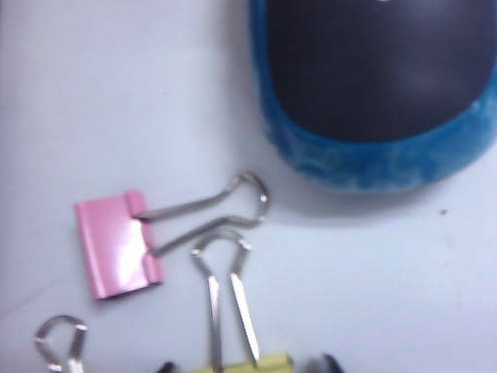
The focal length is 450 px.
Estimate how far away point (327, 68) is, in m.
0.082
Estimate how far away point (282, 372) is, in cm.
10.3
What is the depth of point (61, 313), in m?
0.122
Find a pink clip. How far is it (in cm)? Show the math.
Pixel: (117, 242)
Edge pixels: (106, 197), (129, 291)
Size in the image = √((129 − 106)² + (291 − 197)²) = 97 px
Physical size ≈ 2.5 cm
Depth = focal length × physical size / size in the image = 450 × 2.5 / 97 = 11.6 cm
